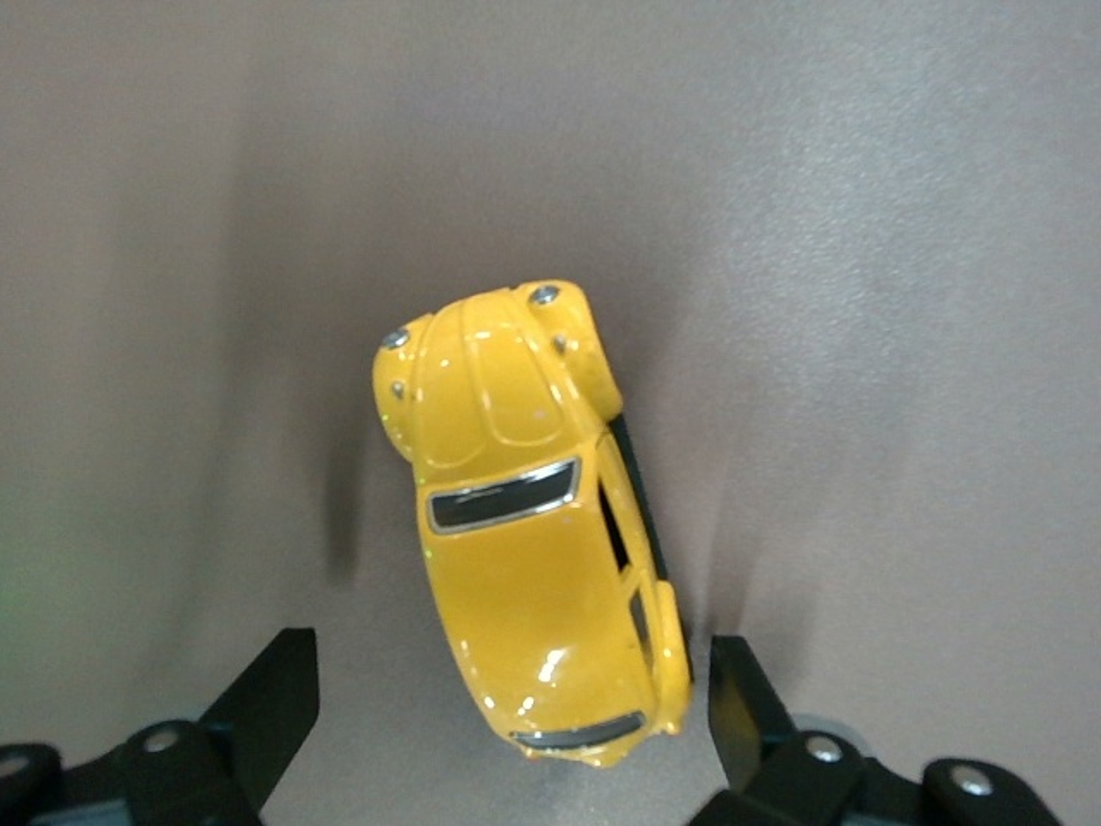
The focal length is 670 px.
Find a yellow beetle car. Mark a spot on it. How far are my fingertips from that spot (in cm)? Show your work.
Where the fingertips would meet: at (514, 672), depth ≈ 16.4 cm
Yellow beetle car: at (499, 400), depth ≈ 12.6 cm
Forward = object depth - fingertip depth = 12.6 - 16.4 = -3.8 cm
Right of the fingertips ≈ 0.0 cm
Down from the fingertips ≈ -6.6 cm
Total distance = √(forward² + right² + down²) = √((-3.8)² + 0.0² + (-6.6)²) = 7.6 cm
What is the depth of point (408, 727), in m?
0.170
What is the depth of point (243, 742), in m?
0.116
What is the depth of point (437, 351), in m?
0.130
